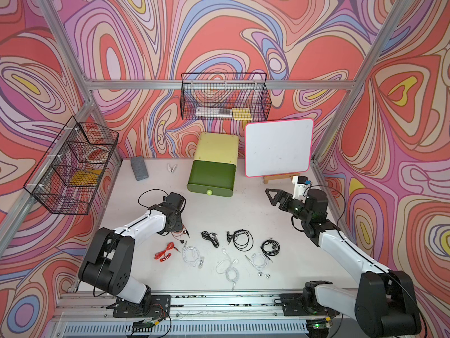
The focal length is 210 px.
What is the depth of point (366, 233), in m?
0.873
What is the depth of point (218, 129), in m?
1.120
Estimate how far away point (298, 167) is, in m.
1.086
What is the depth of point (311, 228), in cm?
64.4
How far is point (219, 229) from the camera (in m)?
0.939
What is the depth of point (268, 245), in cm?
89.5
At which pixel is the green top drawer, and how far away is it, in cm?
(213, 178), 94.0 cm
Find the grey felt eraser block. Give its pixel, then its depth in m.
(138, 163), 1.166 m
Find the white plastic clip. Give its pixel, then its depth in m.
(170, 170), 1.142 m
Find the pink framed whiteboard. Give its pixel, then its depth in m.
(276, 147), 1.027 m
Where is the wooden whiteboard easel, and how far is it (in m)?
(265, 179), 1.076 m
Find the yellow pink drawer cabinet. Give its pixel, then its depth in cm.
(213, 147), 97.3 cm
